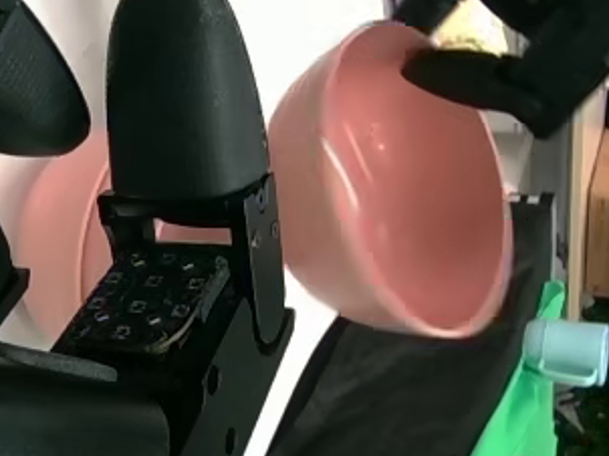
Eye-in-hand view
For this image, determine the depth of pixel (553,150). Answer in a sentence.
In this image, the depth of pixel (553,150) is roughly 187.5 centimeters.

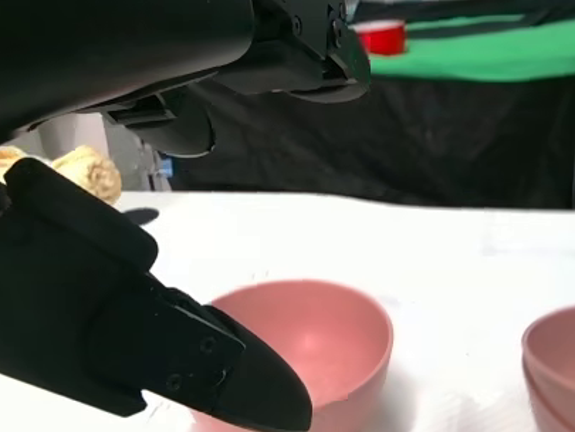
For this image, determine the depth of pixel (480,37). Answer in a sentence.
In this image, the depth of pixel (480,37) is roughly 84.6 centimeters.

